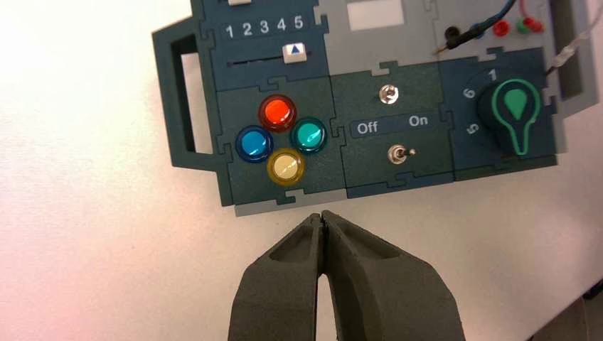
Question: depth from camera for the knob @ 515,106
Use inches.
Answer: The camera is separated from the knob @ 515,106 by 10.1 inches.

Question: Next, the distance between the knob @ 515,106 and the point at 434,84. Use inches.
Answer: The distance from the knob @ 515,106 to the point at 434,84 is 2.6 inches.

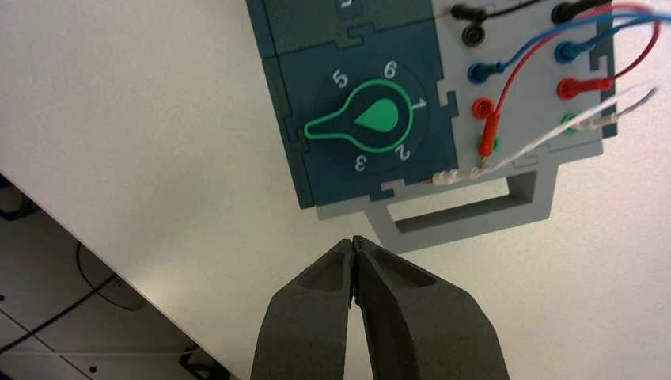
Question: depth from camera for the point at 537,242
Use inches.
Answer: The camera is separated from the point at 537,242 by 13.1 inches.

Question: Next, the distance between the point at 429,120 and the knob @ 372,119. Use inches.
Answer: The distance from the point at 429,120 to the knob @ 372,119 is 1.8 inches.

